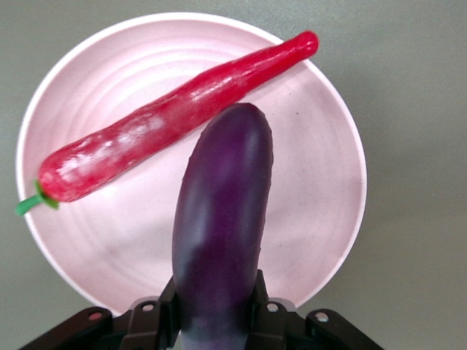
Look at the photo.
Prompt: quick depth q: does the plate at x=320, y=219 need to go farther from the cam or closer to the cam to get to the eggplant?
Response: closer

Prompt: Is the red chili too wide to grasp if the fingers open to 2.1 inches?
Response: No

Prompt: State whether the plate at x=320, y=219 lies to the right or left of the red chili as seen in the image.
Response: right

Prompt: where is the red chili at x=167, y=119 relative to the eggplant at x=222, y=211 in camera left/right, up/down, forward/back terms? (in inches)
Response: 1.2 left, 1.7 up and 1.7 forward

